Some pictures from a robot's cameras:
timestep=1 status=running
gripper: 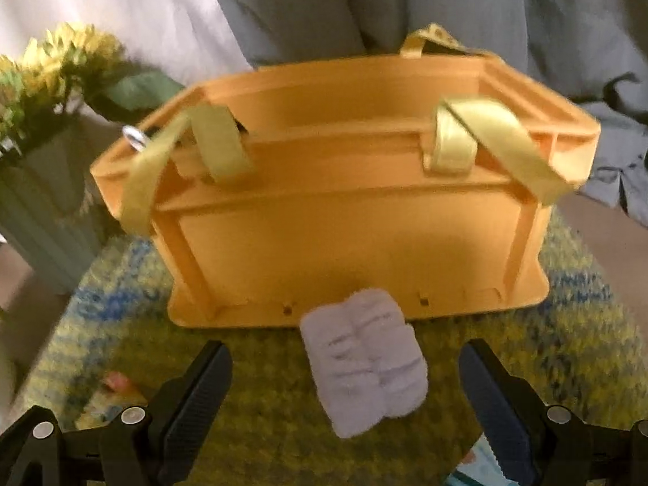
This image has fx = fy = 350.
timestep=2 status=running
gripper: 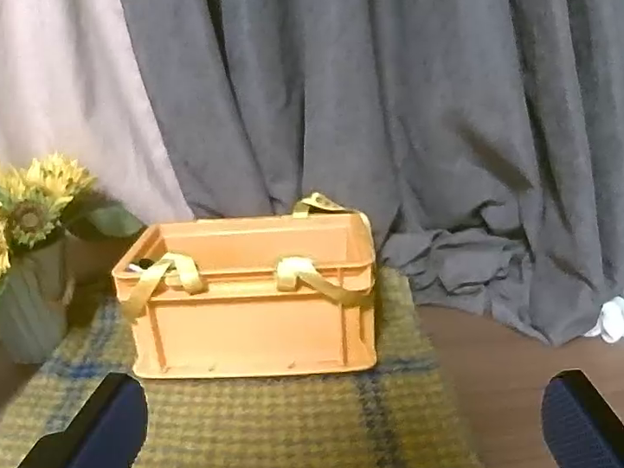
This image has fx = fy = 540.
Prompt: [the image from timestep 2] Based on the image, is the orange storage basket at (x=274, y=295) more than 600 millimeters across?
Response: no

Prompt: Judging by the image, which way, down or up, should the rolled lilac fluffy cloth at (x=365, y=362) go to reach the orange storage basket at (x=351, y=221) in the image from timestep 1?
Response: up

